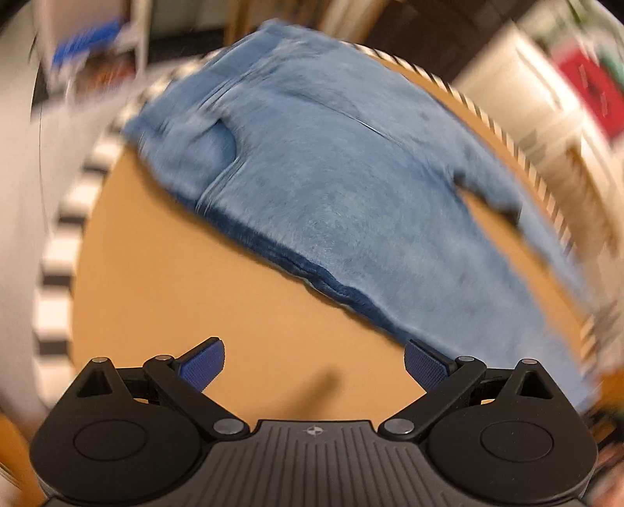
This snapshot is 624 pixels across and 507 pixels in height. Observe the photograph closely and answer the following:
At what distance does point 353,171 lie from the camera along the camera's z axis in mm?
236

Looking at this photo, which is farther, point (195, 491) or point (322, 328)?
point (322, 328)

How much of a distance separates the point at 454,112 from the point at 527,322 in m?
0.348

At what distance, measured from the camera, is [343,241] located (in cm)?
21.2

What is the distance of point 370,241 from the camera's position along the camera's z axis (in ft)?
0.734

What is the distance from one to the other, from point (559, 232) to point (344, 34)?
211.6 cm

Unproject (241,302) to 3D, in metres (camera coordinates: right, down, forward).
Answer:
(-0.047, 0.020, 0.182)

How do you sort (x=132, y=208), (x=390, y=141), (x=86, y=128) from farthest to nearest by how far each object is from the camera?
(x=86, y=128) → (x=390, y=141) → (x=132, y=208)

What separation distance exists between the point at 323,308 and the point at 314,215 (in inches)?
2.59

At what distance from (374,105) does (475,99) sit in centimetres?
117.3

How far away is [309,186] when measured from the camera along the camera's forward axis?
8.32 inches

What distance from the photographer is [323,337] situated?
7.83 inches

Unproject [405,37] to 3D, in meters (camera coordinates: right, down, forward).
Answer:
(0.642, -1.661, 1.520)

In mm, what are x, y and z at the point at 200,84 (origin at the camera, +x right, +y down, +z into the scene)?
(-96, -156, 195)

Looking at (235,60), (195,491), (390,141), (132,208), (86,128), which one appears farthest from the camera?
(86,128)

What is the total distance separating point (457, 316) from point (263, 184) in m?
0.203

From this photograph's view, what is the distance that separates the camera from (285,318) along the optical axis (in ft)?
0.626

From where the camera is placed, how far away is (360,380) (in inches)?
8.03

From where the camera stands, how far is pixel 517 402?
60 mm

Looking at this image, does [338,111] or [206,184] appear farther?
[338,111]

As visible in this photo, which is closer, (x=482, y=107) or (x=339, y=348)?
(x=339, y=348)

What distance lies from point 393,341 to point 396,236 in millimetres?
85

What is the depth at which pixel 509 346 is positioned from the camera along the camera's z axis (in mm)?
281
